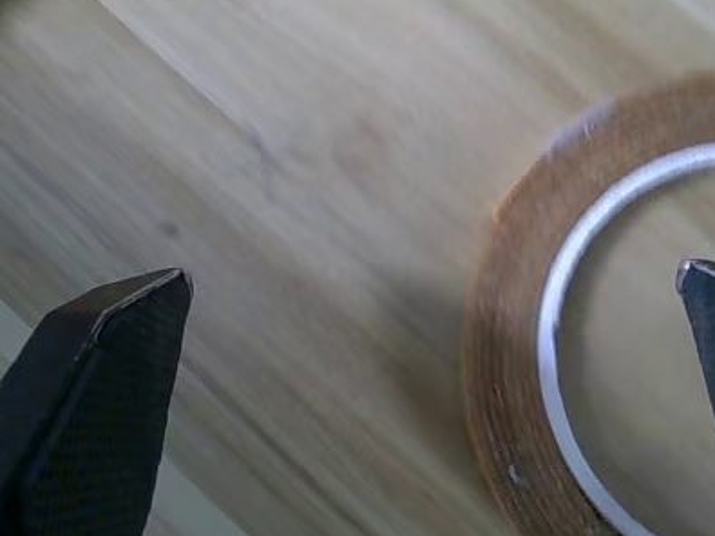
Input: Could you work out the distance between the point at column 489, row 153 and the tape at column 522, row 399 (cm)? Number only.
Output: 4.9
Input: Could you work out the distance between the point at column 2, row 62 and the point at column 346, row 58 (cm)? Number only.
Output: 7.3
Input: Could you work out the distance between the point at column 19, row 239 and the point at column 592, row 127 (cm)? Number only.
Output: 11.9
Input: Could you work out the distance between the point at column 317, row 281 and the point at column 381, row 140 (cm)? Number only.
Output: 3.2
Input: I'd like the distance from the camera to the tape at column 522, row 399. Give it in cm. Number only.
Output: 13.6
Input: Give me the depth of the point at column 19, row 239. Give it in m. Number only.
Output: 0.146
